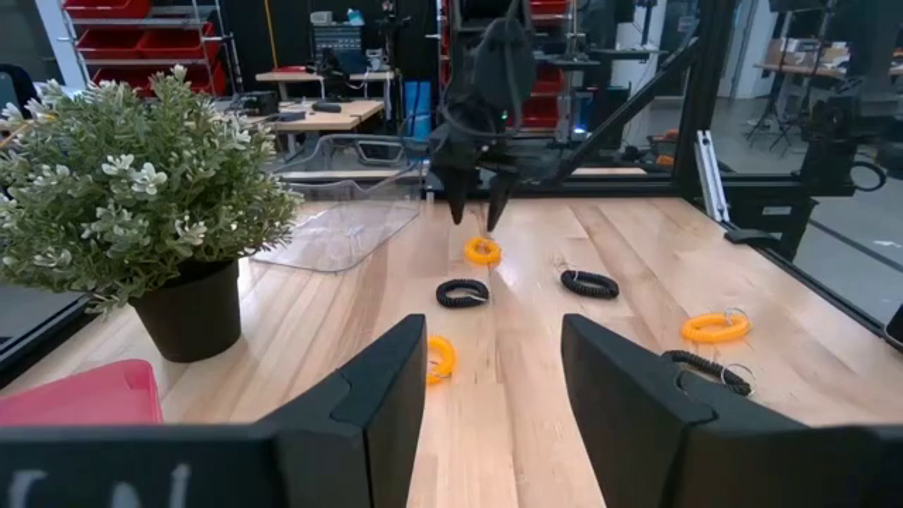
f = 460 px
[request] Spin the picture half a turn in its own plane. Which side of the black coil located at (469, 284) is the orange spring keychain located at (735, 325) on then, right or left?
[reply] left
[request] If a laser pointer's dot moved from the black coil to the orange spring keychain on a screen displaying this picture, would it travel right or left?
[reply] right
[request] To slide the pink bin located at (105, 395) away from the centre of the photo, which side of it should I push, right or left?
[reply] right
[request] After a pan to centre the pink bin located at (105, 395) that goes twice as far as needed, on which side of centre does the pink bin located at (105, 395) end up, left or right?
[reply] right
